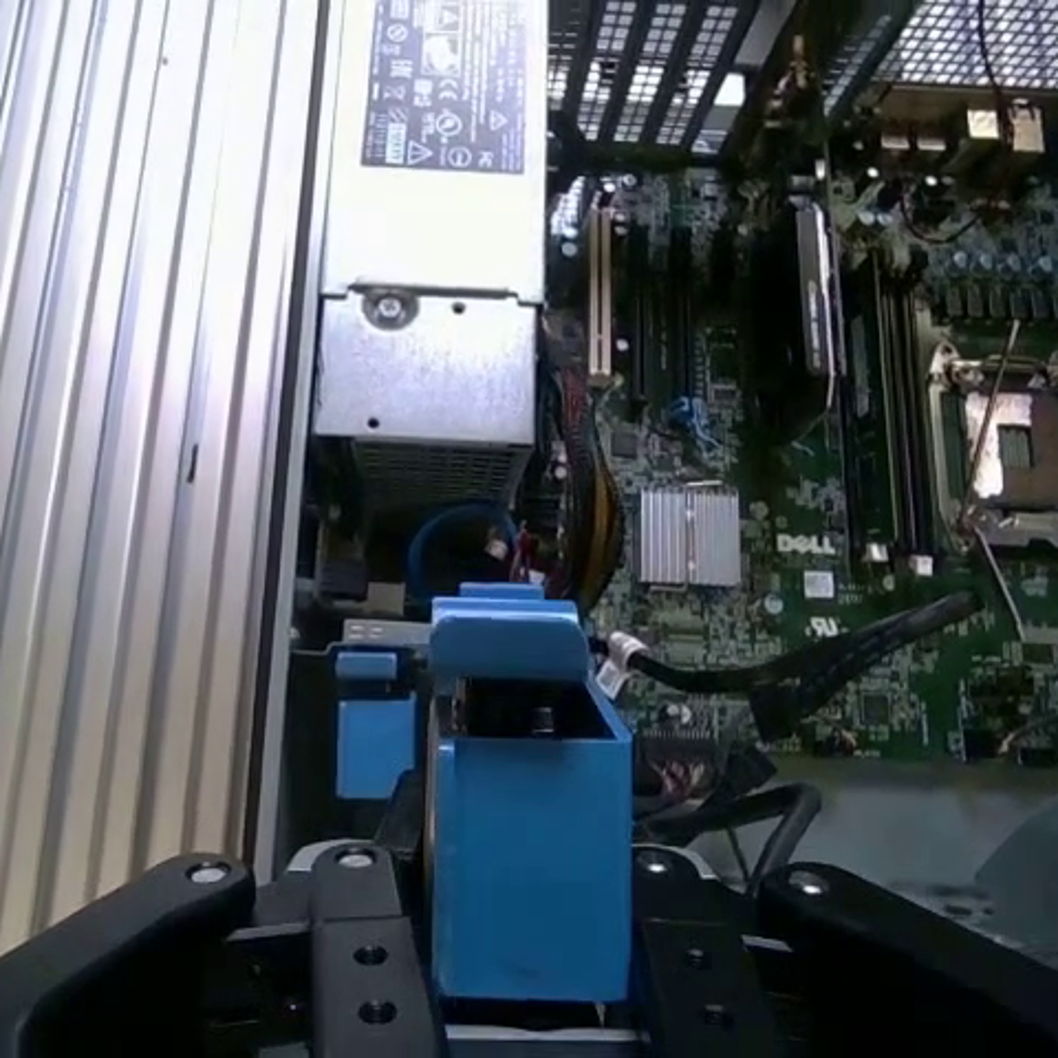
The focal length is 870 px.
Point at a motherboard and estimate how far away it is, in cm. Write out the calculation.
Location: (834, 527)
Opposite edges: (858, 755), (864, 182)
Size in pixels = √((864 − 858)² + (755 − 182)²) = 573 px
Physical size ≈ 27.0 cm
Distance = focal length × physical size / size in pixels = 870 × 27.0 / 573 = 41.0 cm
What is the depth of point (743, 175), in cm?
42.0
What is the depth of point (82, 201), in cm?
44.3
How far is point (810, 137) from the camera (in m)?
0.366
